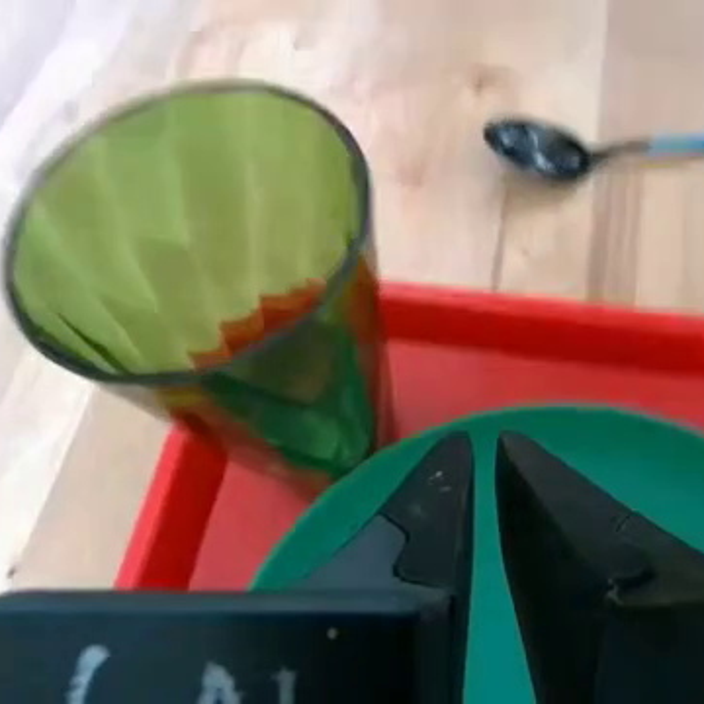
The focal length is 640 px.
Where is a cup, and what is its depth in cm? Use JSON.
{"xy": [196, 276], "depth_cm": 20.5}
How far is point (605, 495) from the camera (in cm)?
7.8
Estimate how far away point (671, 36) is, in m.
0.387
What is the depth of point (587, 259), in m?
0.319
